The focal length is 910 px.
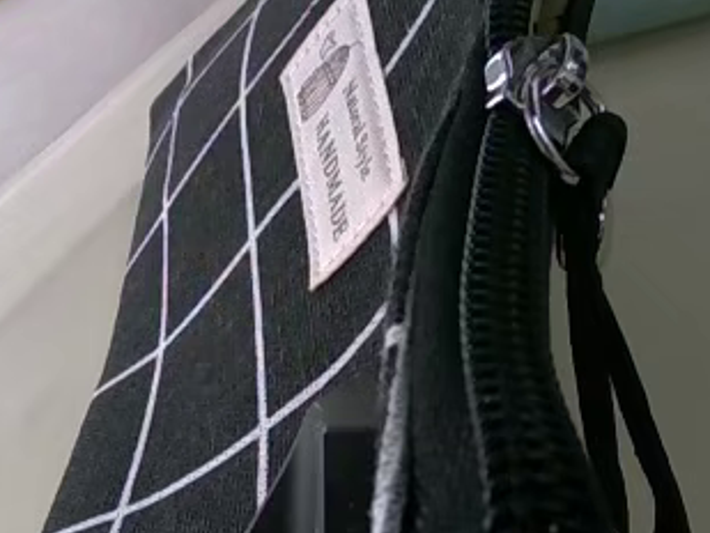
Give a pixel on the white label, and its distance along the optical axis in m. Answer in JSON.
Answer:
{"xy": [348, 136], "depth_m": 0.154}

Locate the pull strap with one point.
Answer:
(621, 416)

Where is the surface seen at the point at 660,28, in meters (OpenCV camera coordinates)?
(0.079, -0.061, 0.242)

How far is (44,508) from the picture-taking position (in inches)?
5.93

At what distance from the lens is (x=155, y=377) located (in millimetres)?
168

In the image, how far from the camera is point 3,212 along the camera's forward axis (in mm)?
253

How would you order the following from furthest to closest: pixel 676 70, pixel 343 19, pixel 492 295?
pixel 676 70, pixel 343 19, pixel 492 295

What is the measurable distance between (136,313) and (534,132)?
12.4cm

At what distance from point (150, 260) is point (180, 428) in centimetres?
6.1

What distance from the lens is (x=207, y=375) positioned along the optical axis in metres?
0.16

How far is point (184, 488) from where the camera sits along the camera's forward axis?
139 millimetres

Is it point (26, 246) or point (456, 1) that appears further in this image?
point (26, 246)

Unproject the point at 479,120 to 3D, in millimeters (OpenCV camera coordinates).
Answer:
(12, -14, 87)

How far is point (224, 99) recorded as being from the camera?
0.715ft

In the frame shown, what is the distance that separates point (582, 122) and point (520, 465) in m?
0.04

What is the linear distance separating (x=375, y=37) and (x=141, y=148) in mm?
120

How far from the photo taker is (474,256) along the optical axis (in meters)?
0.07

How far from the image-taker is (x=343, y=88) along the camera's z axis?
0.537ft

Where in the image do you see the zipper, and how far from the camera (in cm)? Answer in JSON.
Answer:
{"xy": [502, 352], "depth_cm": 6.9}
